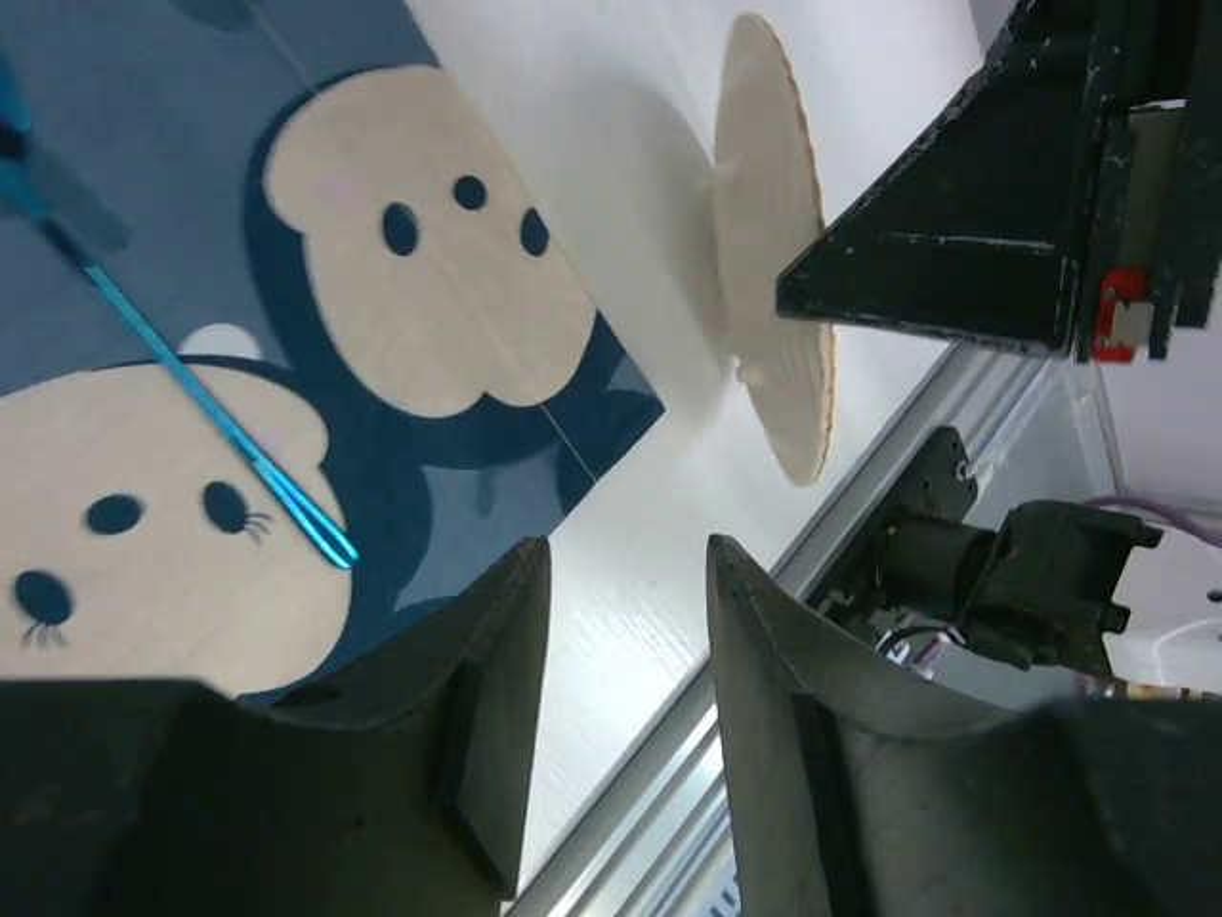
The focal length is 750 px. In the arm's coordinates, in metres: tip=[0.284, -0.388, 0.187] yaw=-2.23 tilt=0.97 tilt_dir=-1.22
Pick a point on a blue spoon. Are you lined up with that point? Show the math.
Blue spoon: at (35, 209)
Spot straight below the gripper: (365, 477)
Gap right in the picture ≈ -0.093 m
Gap up in the picture ≈ 0.086 m
Picture right, in the arm's axes = (cos(yaw), sin(yaw)) = (cos(-2.23), sin(-2.23)) = (-0.612, -0.790)
Picture up, in the arm's axes = (-sin(yaw), cos(yaw)) = (0.790, -0.612)
Move = gap right * picture right + gap up * picture up = -0.093 * (-0.612, -0.790) + 0.086 * (0.790, -0.612) = (0.125, 0.021) m
Target = tip + move = (0.284, -0.388) + (0.125, 0.021) = (0.409, -0.367) m
Distance to move = sqrt(0.125^2 + 0.021^2) = 0.127 m
Lined up (within 0.02 m)? 0.127 >= 0.02, so no
